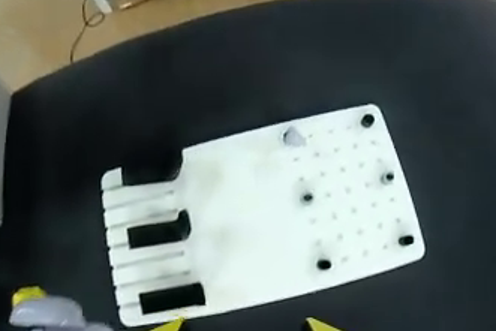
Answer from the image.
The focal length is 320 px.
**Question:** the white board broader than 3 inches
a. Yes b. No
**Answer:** a

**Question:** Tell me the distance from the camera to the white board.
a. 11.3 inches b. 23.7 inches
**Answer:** a

